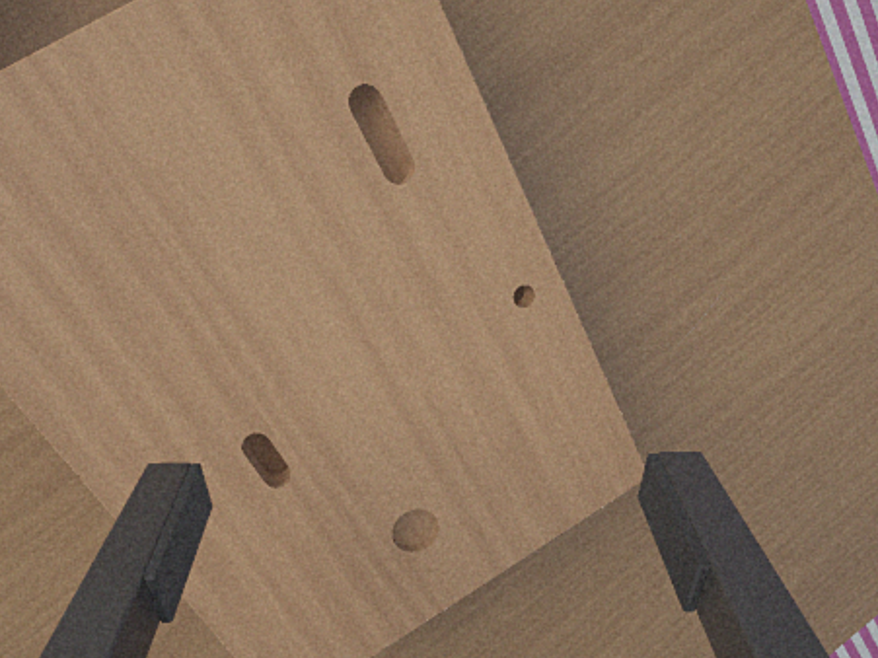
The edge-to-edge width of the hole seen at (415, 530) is 0.015 m.
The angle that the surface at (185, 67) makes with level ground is 0 degrees.
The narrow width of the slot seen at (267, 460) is 0.008 m.
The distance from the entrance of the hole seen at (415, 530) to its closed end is 0.004 m.
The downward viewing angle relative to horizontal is 69 degrees.
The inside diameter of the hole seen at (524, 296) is 0.007 m.
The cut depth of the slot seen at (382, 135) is 0.007 m.
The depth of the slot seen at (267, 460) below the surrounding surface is 0.009 m.
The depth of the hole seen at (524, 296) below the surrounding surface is 0.007 m.
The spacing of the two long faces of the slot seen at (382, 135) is 0.009 m.
